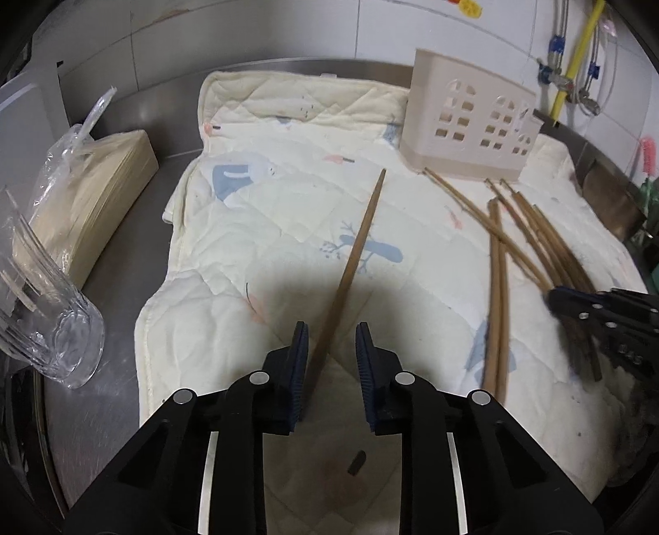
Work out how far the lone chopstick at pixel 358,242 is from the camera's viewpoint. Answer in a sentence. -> Seen from the camera, the lone chopstick at pixel 358,242 lies at a depth of 18.5 cm.
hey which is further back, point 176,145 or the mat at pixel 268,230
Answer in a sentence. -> Between point 176,145 and the mat at pixel 268,230, the object deeper in the scene is point 176,145.
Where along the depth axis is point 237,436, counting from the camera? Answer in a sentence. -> Judging by eye, point 237,436 is 5.0 cm from the camera.
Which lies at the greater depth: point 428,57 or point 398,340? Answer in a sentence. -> Of the two, point 428,57 and point 398,340, the farther is point 428,57.
